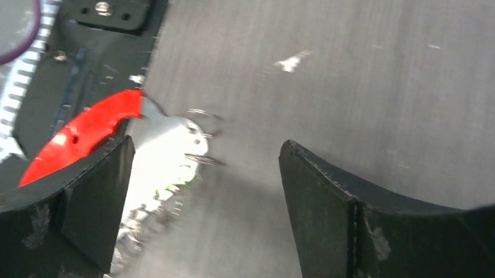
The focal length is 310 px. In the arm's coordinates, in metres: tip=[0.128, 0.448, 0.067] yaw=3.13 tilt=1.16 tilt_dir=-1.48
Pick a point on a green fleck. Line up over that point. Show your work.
Green fleck: pixel (177, 183)
Going straight down, the gripper lands at: (225, 160)
Gap right in the picture ≈ -0.033 m
Gap up in the picture ≈ -0.014 m
Picture right, in the arm's axes = (cos(yaw), sin(yaw)) = (cos(3.13), sin(3.13)) = (-1.000, 0.012)
Picture up, in the arm's axes = (-sin(yaw), cos(yaw)) = (-0.012, -1.000)
Move = gap right × picture right + gap up × picture up = -0.033 × (-1.000, 0.012) + (-0.014) × (-0.012, -1.000) = (0.033, 0.014) m
Target = tip + move = (0.128, 0.448) + (0.033, 0.014) = (0.161, 0.462) m
Distance to move = √(0.033² + 0.014²) = 0.036 m
Lined up to begin with (within 0.02 m)? 0.036 ≥ 0.02, so no
